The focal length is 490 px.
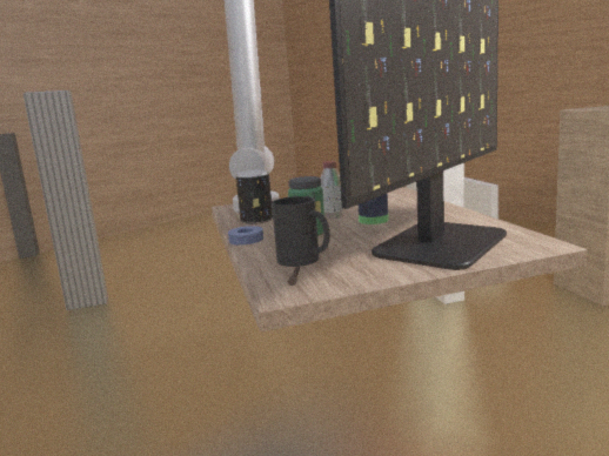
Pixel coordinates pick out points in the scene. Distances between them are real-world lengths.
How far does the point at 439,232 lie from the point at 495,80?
36.4 centimetres

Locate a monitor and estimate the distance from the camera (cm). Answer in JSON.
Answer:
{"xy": [413, 79], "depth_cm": 69.3}

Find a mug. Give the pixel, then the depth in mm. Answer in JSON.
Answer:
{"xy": [298, 230], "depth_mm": 777}

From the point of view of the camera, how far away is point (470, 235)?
33.21 inches

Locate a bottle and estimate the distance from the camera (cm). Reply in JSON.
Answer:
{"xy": [332, 190], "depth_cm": 105.7}

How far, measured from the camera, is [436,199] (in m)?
0.821

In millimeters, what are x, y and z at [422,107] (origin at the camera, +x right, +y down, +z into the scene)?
(177, -181, 725)

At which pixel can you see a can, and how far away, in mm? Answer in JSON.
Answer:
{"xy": [254, 196], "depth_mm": 1064}

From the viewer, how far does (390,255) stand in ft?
2.562

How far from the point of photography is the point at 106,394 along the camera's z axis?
167.9 centimetres

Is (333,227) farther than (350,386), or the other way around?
(350,386)

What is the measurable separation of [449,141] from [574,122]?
1445mm

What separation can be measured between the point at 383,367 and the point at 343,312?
1.092 metres

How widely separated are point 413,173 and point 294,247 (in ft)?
0.717

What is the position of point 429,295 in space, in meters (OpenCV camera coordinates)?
(0.179, 0.097, 0.701)

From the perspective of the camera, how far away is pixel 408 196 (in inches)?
48.63

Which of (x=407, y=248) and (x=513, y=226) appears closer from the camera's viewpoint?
(x=407, y=248)

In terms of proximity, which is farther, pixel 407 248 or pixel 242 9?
pixel 242 9

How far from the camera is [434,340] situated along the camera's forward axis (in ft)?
5.981

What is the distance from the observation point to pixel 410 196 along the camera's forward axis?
1233 mm

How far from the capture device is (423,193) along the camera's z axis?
0.807 m
